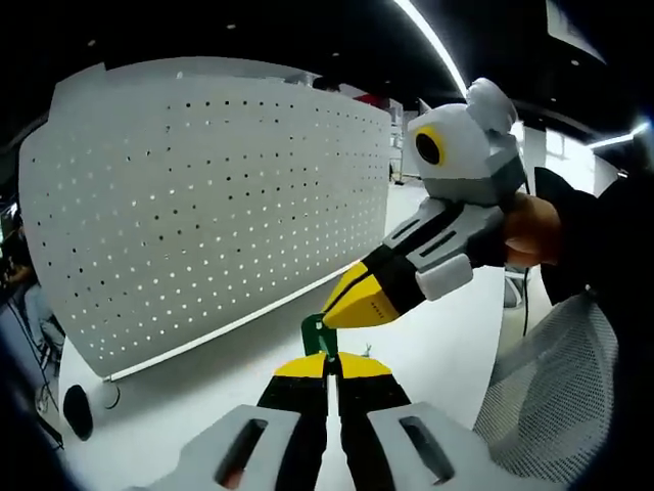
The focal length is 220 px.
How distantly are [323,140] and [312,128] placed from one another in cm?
3.2

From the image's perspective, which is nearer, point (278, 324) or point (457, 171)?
point (457, 171)

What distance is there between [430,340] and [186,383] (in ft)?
1.214

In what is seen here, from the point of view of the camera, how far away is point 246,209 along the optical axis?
11.07 inches

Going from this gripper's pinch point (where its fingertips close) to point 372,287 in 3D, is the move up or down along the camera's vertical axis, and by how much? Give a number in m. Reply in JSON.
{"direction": "up", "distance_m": 0.030}

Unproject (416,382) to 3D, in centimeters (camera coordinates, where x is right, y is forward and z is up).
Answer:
(11.5, 23.0, -17.0)

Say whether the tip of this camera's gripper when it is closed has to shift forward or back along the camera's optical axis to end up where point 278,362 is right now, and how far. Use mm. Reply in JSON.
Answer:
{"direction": "forward", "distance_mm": 142}

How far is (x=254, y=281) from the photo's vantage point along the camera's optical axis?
0.328 meters

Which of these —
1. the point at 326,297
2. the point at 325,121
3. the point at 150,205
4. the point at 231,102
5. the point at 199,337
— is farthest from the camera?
the point at 326,297

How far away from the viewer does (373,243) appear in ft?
1.813

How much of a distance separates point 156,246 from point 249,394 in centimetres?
21.6

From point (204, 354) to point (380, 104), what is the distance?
541.8 cm

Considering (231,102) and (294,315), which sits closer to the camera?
(231,102)

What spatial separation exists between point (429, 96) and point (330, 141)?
5.314m

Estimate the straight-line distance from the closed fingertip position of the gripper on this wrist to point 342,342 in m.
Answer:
0.199

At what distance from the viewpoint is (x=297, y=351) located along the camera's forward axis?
287 mm

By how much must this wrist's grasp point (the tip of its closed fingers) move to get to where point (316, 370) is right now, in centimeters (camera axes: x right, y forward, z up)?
(-0.3, -3.7, -0.3)

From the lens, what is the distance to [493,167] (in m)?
0.088

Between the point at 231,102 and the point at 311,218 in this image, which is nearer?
the point at 231,102

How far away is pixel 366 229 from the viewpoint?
51.0cm

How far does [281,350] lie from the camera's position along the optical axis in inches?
11.29

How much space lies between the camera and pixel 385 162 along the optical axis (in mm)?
483

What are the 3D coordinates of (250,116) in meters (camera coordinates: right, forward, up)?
(-0.104, 0.233, 0.180)

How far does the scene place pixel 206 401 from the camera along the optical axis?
0.629 ft

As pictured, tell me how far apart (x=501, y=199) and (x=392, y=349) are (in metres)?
0.258

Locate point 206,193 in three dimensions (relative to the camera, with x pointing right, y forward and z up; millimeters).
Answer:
(-152, 233, 72)

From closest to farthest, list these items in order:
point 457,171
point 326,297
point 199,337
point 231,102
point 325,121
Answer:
point 457,171 < point 231,102 < point 199,337 < point 325,121 < point 326,297
